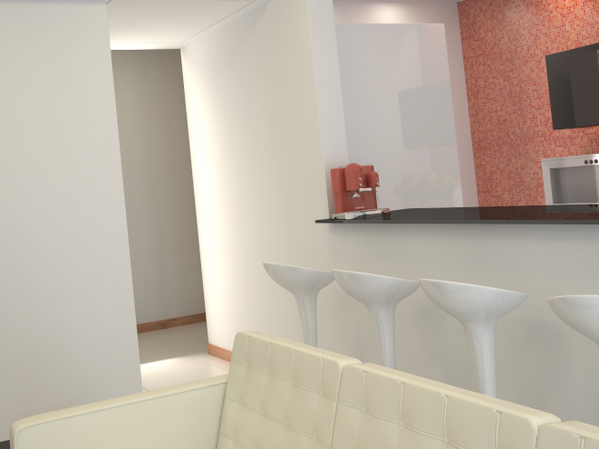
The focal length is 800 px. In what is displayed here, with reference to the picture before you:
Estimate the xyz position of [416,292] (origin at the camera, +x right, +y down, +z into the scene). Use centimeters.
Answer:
(64, 37, 446)

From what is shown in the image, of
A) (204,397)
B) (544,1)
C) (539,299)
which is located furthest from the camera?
(544,1)

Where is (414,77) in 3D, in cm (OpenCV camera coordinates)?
(82, -106, 572)

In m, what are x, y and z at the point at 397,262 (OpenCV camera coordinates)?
(0.55, 0.21, 4.58)

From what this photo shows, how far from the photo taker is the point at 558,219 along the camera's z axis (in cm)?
336

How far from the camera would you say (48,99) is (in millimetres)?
4857

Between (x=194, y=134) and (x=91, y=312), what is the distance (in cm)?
248

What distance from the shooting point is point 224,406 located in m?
3.09

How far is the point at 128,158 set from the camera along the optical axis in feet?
28.3

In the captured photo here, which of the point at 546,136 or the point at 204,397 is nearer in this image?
the point at 204,397

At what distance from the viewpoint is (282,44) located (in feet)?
17.9

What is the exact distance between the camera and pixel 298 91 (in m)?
5.33

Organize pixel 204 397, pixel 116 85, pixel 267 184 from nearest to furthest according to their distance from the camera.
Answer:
pixel 204 397, pixel 267 184, pixel 116 85

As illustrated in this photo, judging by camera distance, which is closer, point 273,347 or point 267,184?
point 273,347

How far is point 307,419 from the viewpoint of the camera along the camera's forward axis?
8.40ft

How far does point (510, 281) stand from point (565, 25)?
13.9ft

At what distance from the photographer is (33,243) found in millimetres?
4826

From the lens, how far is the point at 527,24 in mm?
7623

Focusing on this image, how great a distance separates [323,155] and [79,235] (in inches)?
63.9

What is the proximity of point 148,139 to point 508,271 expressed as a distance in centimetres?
569

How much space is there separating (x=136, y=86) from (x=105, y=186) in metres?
3.87

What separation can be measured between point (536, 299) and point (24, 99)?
3.15 metres

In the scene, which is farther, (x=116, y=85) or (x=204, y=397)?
(x=116, y=85)
